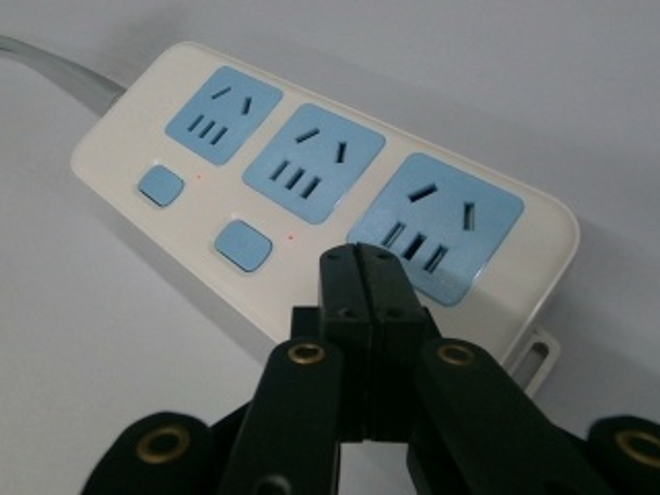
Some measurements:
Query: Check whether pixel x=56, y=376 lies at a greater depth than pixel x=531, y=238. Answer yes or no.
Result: Yes.
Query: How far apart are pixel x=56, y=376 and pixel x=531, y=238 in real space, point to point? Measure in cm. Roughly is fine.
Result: The distance is about 16cm.
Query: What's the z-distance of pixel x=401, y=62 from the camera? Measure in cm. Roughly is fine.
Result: It's 18cm away.
